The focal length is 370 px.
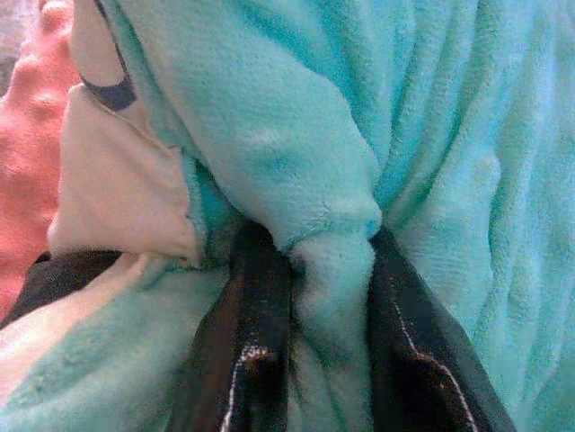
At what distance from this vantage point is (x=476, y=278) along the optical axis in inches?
3.49

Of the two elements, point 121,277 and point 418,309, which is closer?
point 418,309

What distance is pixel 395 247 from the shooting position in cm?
7.5

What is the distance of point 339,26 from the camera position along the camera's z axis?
74 mm

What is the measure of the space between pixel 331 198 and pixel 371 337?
0.088ft

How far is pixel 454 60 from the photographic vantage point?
91 millimetres

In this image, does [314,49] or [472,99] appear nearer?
[314,49]

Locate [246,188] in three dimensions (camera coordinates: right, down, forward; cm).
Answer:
(-0.9, -0.5, 7.3)

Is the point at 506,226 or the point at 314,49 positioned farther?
the point at 506,226

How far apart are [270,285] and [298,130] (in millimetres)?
29

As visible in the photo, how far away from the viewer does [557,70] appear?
0.105 meters

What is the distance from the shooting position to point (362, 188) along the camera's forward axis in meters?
0.074

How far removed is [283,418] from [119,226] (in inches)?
2.44

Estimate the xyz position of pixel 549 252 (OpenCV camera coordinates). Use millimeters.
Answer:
(74, 11, 104)

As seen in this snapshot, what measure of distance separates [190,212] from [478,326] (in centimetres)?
7.6

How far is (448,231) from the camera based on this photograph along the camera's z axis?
88 mm

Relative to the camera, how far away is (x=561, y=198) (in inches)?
4.11

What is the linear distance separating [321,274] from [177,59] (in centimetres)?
4.7

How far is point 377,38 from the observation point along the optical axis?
78 mm

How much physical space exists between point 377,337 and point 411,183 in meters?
0.044

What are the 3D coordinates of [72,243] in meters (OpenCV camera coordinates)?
(-0.066, 0.009, 0.108)
